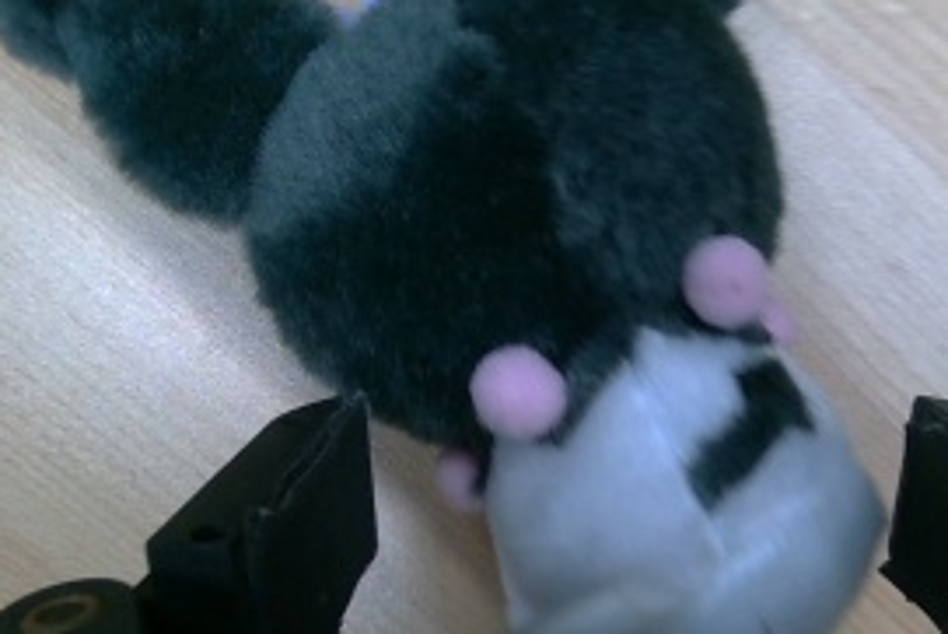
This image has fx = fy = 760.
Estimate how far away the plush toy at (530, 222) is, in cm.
7.9
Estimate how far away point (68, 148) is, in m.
0.126
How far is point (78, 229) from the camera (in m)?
0.127
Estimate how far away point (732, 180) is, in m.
0.089
